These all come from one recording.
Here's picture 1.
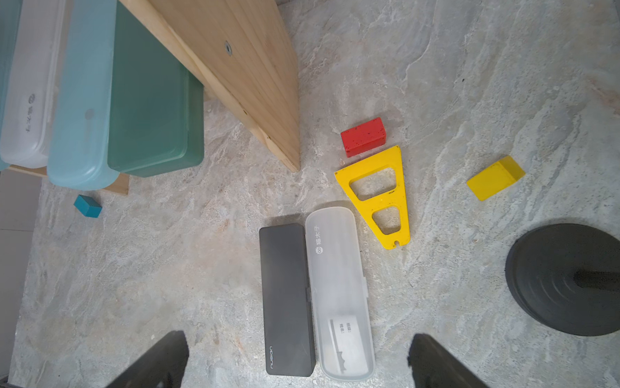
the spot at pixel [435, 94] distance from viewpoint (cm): 36.2
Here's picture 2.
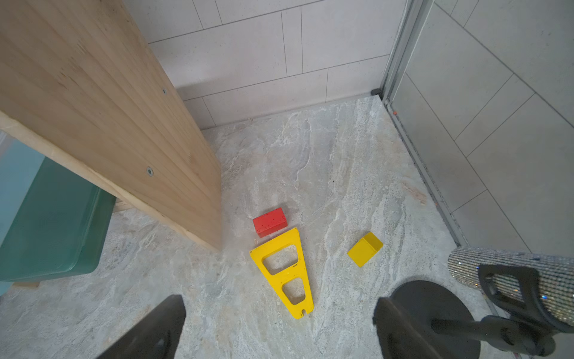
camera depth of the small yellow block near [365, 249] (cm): 33.3
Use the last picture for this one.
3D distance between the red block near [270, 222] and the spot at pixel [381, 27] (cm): 44.0
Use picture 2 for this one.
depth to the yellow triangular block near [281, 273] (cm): 34.2
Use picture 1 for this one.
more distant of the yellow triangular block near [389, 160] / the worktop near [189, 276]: worktop
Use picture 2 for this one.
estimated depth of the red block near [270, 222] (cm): 37.0
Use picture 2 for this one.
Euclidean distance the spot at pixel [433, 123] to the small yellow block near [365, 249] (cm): 28.4
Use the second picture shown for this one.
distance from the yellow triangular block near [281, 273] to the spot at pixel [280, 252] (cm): 4.0
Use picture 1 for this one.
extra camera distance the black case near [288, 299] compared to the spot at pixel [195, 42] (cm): 17.1
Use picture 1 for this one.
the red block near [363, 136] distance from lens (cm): 34.9
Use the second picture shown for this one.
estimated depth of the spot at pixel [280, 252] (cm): 37.2
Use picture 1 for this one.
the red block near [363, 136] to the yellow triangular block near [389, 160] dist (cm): 4.9
